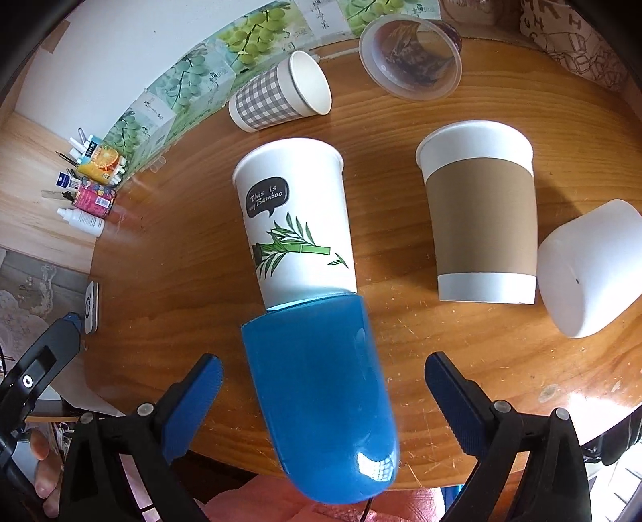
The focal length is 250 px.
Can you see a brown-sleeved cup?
Yes.
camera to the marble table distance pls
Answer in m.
I can't spot any marble table.
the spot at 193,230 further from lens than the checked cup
Yes.
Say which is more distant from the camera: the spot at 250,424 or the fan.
This photo doesn't show any fan.
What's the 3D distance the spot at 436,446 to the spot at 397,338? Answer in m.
0.077 meters or so.
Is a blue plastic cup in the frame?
Yes.
